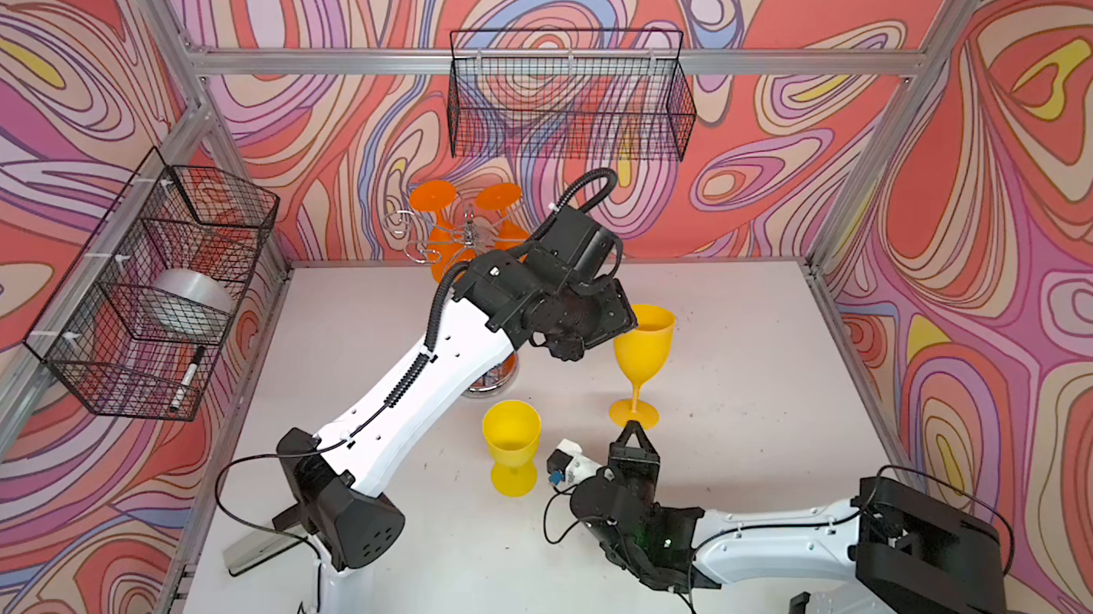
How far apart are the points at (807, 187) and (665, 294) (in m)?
0.359
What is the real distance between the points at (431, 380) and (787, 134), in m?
0.915
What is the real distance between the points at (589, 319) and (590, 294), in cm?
3.2
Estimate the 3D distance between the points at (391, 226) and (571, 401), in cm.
53.6
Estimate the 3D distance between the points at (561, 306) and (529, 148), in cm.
63.8
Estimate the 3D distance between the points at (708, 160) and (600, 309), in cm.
61.2
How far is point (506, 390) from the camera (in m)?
1.031
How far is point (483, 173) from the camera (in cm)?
111.2
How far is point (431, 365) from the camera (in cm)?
47.7
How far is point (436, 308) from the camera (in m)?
0.490
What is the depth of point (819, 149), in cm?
108.6
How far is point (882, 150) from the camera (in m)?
1.046
